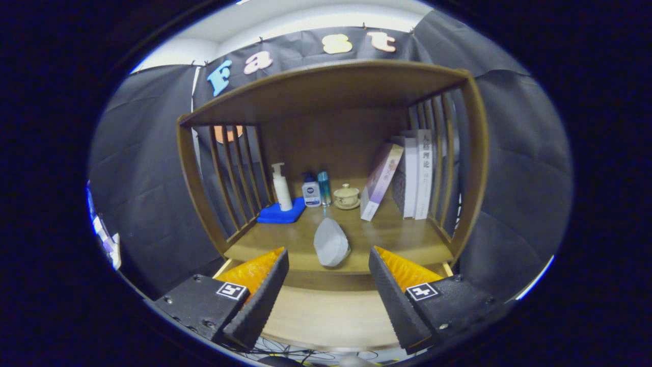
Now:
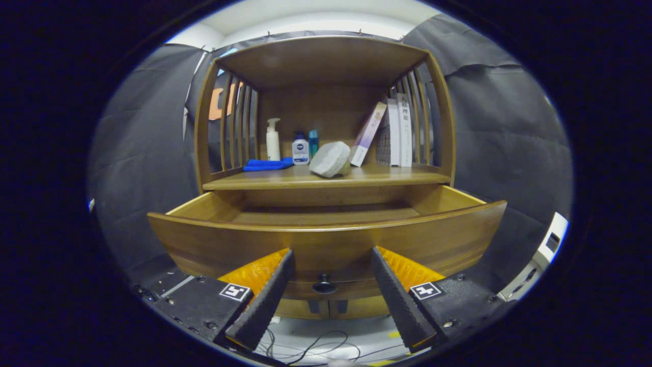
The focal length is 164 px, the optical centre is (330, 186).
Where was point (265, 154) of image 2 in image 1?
[276, 198]
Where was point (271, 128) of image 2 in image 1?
[277, 174]
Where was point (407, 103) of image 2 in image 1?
[429, 143]
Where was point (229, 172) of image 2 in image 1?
[243, 231]
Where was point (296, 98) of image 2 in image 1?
[299, 130]
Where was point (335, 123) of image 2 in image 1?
[347, 158]
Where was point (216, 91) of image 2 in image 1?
hidden
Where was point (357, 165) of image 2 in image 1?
[368, 220]
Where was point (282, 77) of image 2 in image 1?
[275, 112]
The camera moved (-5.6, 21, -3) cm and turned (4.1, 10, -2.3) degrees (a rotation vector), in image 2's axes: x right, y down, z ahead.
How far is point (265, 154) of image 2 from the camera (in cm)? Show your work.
In image 1: (276, 198)
Lens distortion: too large to triangulate
Depth by eye ~ 61.0 cm
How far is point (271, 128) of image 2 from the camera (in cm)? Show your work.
In image 1: (277, 174)
Lens distortion: too large to triangulate
Depth by eye ~ 51.4 cm
